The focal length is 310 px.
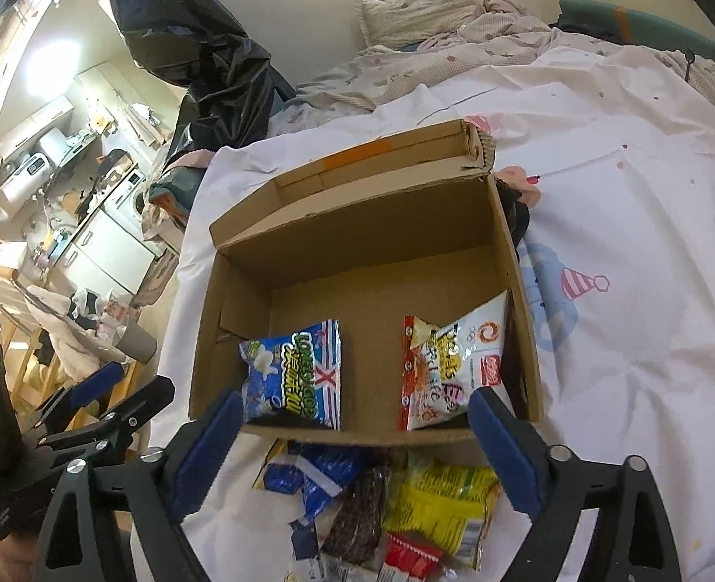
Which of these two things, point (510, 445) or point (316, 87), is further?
point (316, 87)

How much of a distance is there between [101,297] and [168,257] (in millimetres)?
727

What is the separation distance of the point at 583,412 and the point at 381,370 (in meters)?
0.188

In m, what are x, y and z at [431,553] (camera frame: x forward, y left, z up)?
(0.141, -0.049, -0.170)

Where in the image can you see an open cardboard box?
[368,224]

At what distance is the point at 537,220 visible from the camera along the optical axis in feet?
0.984

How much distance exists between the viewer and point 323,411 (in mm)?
266

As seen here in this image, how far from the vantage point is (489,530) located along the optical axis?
15.8cm

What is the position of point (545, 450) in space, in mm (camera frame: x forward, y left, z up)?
(65, -53, -44)

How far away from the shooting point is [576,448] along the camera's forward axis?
0.162 m

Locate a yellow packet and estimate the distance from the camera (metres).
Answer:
(443, 503), 0.160 metres

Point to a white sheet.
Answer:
[641,324]

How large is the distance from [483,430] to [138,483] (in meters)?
0.107

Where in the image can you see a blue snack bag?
(298,368)

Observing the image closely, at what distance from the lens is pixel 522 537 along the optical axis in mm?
142

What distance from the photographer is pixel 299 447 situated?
0.775ft

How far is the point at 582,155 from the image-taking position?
0.301 meters

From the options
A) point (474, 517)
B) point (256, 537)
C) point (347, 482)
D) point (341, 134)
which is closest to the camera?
point (474, 517)

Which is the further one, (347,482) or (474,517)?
(347,482)

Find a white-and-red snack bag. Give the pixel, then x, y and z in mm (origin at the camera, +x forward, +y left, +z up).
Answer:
[452, 359], at (209, -68, -48)

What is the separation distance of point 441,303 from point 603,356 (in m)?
0.163

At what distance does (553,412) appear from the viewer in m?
0.190
